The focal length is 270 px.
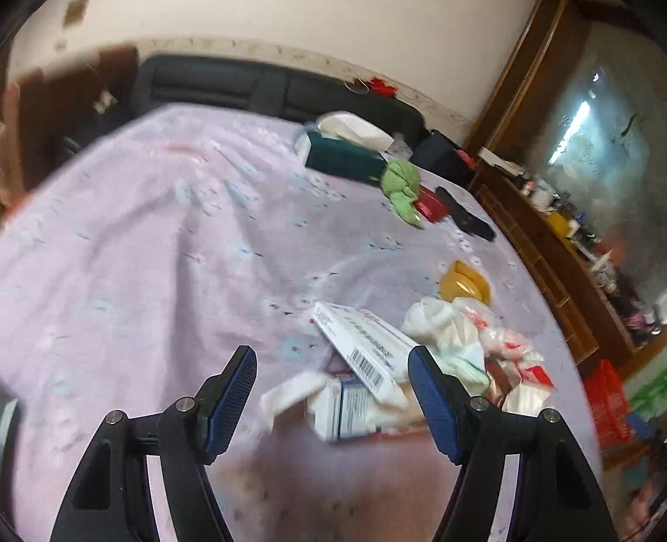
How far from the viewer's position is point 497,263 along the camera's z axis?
0.450m

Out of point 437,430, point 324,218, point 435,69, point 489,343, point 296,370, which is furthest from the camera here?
point 435,69

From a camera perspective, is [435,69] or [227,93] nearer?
[227,93]

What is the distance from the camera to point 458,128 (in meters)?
1.500

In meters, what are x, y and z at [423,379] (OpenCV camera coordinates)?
(0.034, 0.040, 0.091)

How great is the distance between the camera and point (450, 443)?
0.208 ft

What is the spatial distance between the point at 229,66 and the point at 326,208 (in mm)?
1334

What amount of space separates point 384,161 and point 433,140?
1.013 metres

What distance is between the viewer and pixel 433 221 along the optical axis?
44.5 cm

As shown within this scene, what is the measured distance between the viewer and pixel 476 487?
1.60 inches

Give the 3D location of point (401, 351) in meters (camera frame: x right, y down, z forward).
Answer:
(0.042, 0.048, 0.154)

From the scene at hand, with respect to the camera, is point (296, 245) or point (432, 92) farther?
point (432, 92)

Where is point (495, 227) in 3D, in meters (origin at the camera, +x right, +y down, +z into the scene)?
(0.415, -0.114, 0.589)

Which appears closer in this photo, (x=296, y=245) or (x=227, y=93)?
(x=296, y=245)

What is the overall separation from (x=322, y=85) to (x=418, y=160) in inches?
25.62

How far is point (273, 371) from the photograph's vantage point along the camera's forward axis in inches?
6.82

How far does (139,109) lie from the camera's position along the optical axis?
3.222 feet

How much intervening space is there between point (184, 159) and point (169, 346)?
29.1 cm

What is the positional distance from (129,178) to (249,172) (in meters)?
0.171

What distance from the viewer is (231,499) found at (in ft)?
0.332

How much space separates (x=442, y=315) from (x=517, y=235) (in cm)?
96.7

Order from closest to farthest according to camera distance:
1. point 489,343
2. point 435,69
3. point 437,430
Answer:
1. point 437,430
2. point 489,343
3. point 435,69

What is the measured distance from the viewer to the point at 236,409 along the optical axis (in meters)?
0.082
